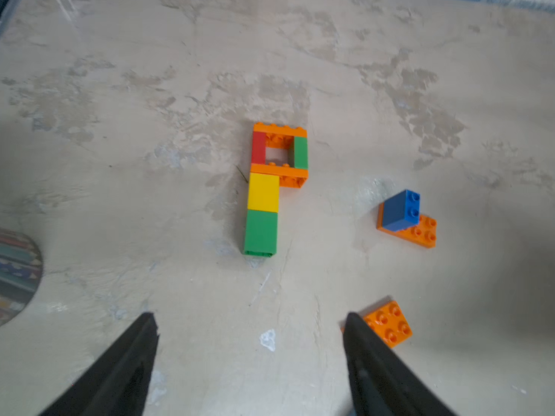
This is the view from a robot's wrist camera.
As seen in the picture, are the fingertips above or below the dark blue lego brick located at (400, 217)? Below
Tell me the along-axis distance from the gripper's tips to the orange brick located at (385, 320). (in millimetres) About 105 mm
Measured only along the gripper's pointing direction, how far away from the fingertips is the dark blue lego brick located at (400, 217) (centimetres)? About 15.9 cm
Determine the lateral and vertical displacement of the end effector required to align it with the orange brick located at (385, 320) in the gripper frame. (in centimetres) Right: 13.4 cm; down: 14.1 cm
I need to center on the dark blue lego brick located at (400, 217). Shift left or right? Right
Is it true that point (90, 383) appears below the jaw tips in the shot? Yes
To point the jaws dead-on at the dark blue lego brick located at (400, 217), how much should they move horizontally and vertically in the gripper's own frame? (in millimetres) Right: 156 mm; down: 61 mm
